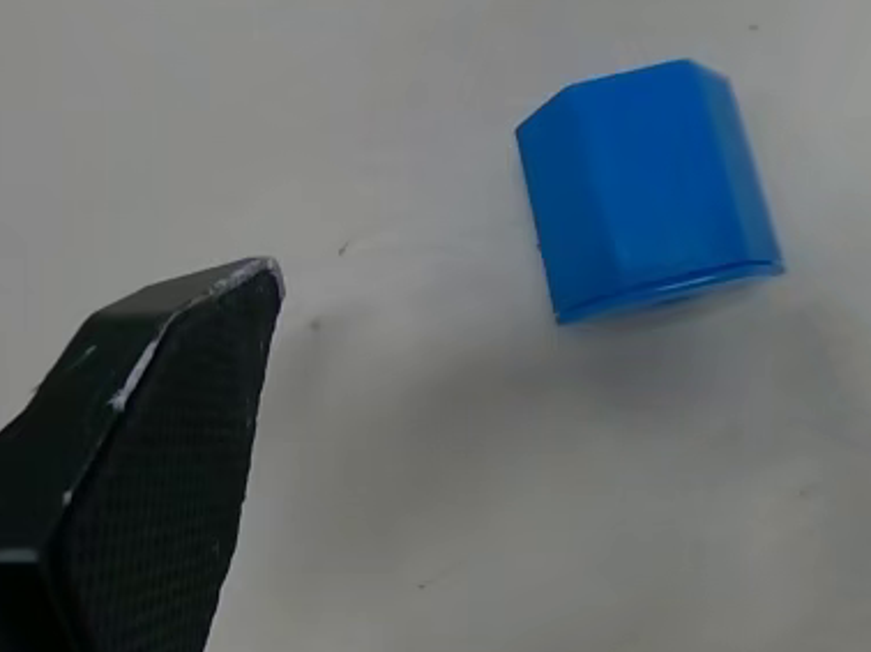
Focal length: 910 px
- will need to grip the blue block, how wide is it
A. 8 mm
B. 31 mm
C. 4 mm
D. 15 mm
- B
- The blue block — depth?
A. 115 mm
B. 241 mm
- A
